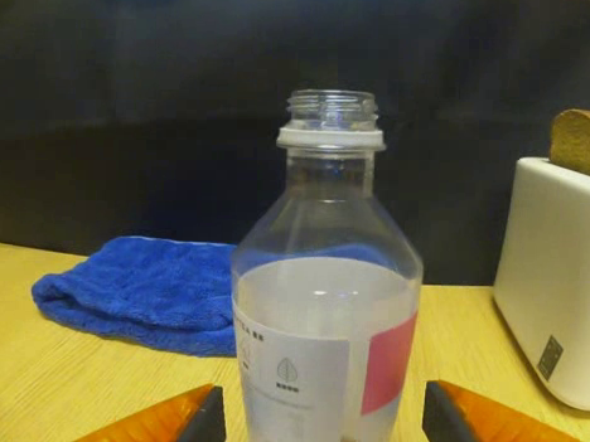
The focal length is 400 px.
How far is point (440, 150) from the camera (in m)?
0.375
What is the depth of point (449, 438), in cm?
10.9
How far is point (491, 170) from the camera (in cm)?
37.9
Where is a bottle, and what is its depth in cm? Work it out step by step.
Pixel: (325, 262)
Opposite edges: (233, 304), (417, 304)
Apparent span = 417 - 233 = 184 px
Physical span ≈ 4.7 cm
Depth = focal length × physical span / apparent span = 400 × 4.7 / 184 = 10.2 cm
